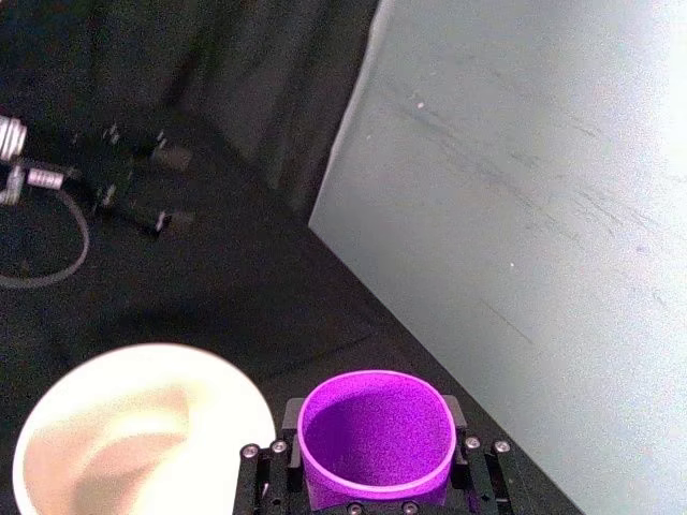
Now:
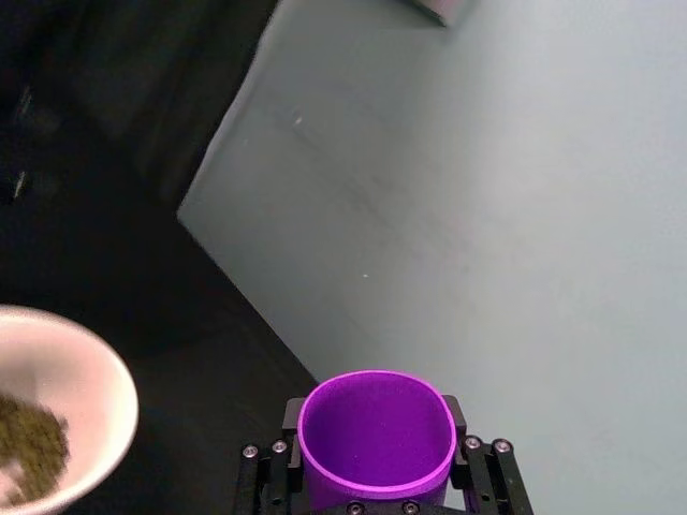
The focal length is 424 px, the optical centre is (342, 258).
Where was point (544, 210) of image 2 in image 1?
out of view
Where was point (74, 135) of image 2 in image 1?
[212, 162]
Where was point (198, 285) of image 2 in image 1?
[333, 295]
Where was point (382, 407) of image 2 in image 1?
moved
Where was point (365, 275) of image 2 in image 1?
[511, 263]
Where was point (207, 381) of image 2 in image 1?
hidden
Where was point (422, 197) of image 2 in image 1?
[574, 168]
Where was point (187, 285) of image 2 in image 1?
[323, 296]
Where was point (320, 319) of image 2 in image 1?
[464, 314]
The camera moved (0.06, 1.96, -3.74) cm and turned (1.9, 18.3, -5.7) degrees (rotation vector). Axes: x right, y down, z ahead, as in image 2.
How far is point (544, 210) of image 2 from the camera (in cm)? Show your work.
Same point in image 1: out of view, so can't triangulate
Estimated depth ≈ 66.8 cm
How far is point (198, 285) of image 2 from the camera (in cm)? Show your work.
Same point in image 1: (333, 295)
Lens distortion: small
Without the rotation = (333, 295) rotated by (-1.9, -18.3, 5.7) degrees = (187, 304)
Shift in y = 304 - 285 = 19 px
Pixels from centre = 304 - 258 = 46 px
Depth = (focal length * move down - pixels from centre * move ahead) / shift = (424 * 1.96 - 46 * (-3.74)) / 19 = (831.04 - (-172.04)) / 19 = 1003.08 / 19 = 52.8 cm
